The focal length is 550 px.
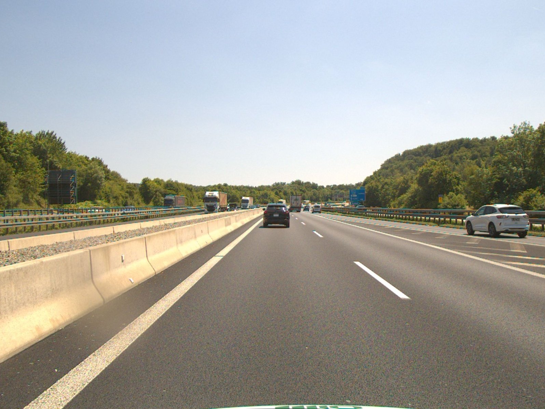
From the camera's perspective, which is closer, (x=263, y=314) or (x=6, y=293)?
(x=6, y=293)

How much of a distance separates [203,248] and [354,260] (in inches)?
222

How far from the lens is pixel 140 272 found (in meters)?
10.8

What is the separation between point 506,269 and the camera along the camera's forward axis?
13.1 metres

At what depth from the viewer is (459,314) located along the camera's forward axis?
7.60m

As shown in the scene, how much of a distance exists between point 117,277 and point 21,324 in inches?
140

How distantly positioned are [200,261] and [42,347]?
8922 mm

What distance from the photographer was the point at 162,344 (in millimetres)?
5966

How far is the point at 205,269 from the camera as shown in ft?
42.2

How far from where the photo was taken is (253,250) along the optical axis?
1828cm

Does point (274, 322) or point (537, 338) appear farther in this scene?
point (274, 322)

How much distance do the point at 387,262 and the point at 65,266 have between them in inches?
365

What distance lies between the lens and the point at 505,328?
679cm

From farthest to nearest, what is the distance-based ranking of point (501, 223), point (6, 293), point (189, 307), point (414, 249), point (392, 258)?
point (501, 223) > point (414, 249) > point (392, 258) > point (189, 307) > point (6, 293)

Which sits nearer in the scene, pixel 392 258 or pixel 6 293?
pixel 6 293

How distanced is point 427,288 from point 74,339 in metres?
6.32

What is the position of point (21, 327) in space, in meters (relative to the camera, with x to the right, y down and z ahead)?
(-2.62, 1.22, 5.84)

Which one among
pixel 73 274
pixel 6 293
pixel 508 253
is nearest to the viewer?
pixel 6 293

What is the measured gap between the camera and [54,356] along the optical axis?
18.2 feet

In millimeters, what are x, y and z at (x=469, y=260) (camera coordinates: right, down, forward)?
(5570, 1504, 15404)

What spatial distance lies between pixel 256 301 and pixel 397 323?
242 cm

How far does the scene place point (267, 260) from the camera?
48.3ft

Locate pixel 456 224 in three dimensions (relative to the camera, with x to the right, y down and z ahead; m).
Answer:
(14.30, 1.45, 42.33)
